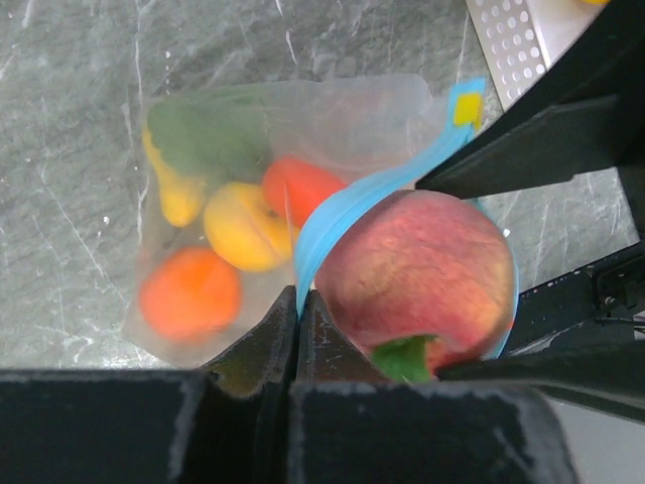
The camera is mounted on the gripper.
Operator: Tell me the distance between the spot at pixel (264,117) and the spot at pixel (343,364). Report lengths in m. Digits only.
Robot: 0.327
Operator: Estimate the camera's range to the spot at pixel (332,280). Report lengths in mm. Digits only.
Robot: 146
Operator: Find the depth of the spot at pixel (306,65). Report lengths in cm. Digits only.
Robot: 38.2
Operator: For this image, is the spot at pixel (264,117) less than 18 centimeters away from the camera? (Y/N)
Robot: N.
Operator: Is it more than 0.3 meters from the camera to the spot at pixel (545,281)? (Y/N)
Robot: Y.
